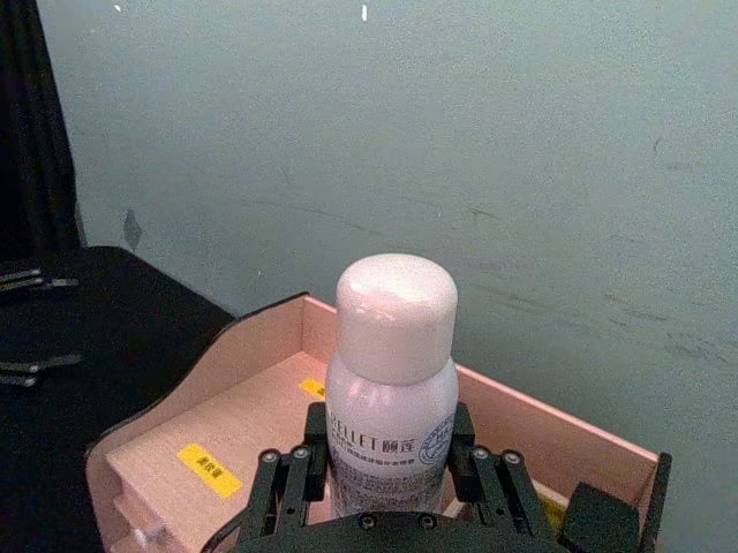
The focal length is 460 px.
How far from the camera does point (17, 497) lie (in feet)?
1.120

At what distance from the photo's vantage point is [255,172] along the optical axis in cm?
51.9

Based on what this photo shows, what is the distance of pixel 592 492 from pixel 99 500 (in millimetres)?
288

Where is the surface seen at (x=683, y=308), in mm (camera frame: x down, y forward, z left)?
(20, 285, -201)

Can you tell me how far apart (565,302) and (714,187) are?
0.378 ft

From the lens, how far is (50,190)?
83.4 cm

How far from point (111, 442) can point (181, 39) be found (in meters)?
0.474

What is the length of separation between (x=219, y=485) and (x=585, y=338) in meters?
0.267

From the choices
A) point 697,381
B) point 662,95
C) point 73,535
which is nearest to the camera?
point 662,95

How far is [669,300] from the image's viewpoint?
11.39 inches

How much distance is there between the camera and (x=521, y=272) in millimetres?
348

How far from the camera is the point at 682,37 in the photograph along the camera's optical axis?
0.250 meters

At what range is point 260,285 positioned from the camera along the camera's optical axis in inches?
22.56

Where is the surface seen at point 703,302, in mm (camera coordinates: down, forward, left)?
(16, 278, -208)

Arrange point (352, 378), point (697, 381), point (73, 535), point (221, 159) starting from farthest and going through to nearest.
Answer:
point (221, 159) > point (73, 535) > point (697, 381) > point (352, 378)

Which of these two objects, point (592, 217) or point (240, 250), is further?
point (240, 250)

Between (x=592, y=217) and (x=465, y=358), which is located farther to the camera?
(x=465, y=358)

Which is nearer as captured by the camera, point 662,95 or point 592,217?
point 662,95

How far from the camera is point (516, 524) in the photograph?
4.74 inches

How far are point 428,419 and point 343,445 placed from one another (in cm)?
2.7

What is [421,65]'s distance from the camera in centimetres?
35.4

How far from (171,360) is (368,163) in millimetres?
319

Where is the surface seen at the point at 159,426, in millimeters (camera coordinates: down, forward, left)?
(102, 304, 139)
